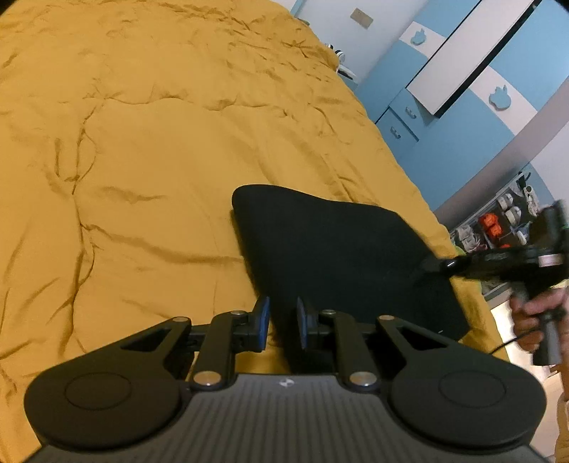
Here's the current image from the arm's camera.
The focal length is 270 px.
- Need to know if the bed @ (142, 142) is further from the camera than the surface at (477, 57).
- no
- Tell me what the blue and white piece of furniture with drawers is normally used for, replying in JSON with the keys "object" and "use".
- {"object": "blue and white drawers", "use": "storing clothes and other belongings"}
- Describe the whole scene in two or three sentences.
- A piece of black clothing lies on a bed with a yellow bedspread, and a black robotic gripper on the right is by its edge. Another black gripper is in the foreground at the bottom. Behind the bed there is blue and white furniture, with a cluster of small items at the right.
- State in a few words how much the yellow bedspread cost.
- Can't tell from the photo.
